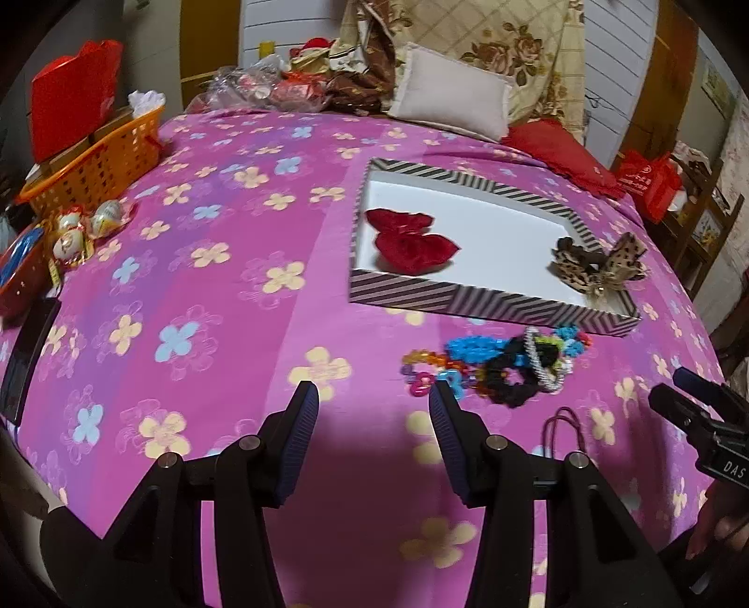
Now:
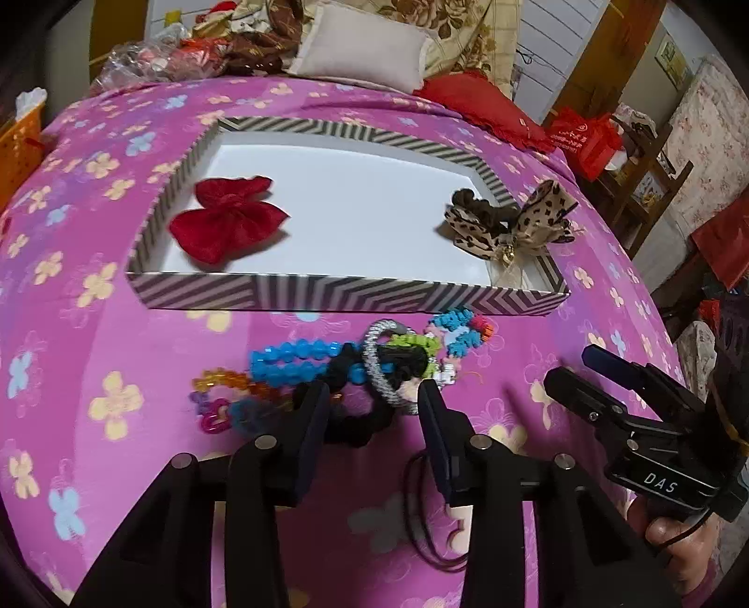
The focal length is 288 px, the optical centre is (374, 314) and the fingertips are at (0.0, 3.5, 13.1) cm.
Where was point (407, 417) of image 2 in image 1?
[542, 393]
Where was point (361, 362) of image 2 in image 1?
[522, 351]
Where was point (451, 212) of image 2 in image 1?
[561, 255]
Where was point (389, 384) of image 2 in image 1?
[541, 368]
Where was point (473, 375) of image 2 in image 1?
[580, 372]
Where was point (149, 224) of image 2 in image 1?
[355, 236]
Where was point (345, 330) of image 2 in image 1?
[502, 333]
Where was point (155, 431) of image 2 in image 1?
[362, 395]
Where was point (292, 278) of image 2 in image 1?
[482, 290]
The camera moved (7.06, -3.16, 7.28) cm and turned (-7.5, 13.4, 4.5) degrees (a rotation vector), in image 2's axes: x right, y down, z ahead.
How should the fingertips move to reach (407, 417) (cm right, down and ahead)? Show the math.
In image 1: (542, 393)
Lens distortion: too large to triangulate
Estimated depth ~ 15.7 cm
Right of the camera ~ 1.9 cm
Down from the camera ~ 5.9 cm
Offset = (right, down, depth) - fingertips = (1.9, 5.9, 15.7) - (0.0, 3.5, 13.1) = (1.9, 2.4, 2.6) cm
Is that point where the fingertips would close? no
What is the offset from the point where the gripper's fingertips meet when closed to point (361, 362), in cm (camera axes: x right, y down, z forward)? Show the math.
In image 1: (522, 351)
Lens distortion: too large to triangulate
Estimated depth ~ 14.9 cm
Right of the camera = (x - centre x) * depth / focal length = (361 - 374) * 14.9 / 288 = -0.7 cm
Down from the camera = (y - centre y) * depth / focal length = (362 - 314) * 14.9 / 288 = 2.5 cm
Offset = (right, down, depth) - fingertips = (-0.7, 2.5, 14.9) - (0.0, 3.5, 13.1) = (-0.7, -1.0, 1.8) cm
Is that point where the fingertips would close? no
